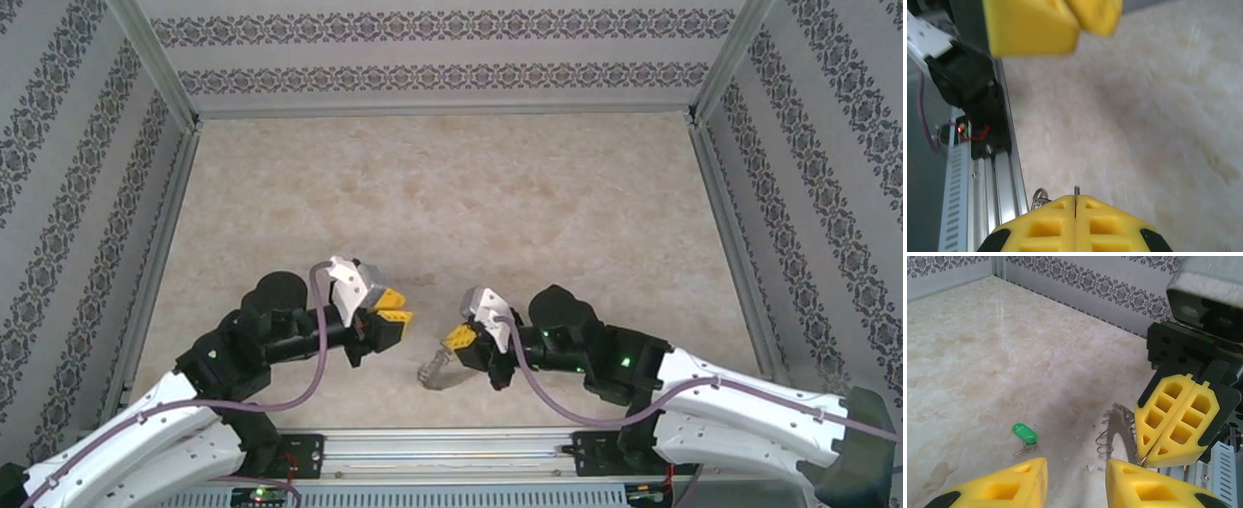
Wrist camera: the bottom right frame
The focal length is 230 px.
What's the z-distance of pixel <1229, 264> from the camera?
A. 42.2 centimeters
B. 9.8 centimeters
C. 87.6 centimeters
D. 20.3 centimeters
B. 9.8 centimeters
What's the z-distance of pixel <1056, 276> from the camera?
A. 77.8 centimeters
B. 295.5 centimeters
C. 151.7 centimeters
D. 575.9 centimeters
A. 77.8 centimeters
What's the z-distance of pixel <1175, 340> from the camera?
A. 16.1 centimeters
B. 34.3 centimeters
A. 16.1 centimeters
